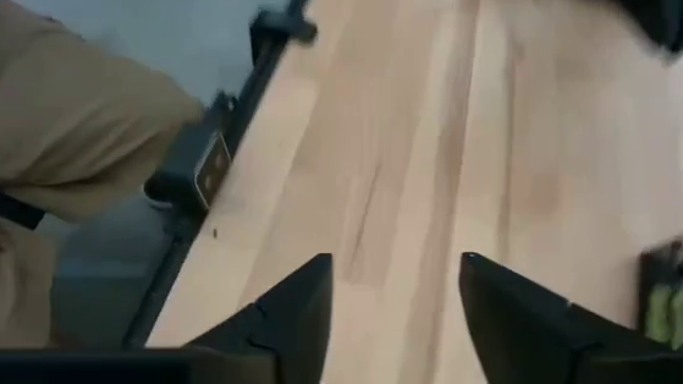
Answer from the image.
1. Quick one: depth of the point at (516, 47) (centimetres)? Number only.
43.8
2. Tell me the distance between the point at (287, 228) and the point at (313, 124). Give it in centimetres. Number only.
9.9
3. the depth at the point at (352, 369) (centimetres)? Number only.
25.3
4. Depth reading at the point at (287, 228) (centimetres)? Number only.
29.3
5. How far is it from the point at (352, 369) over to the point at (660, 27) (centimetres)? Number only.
31.0
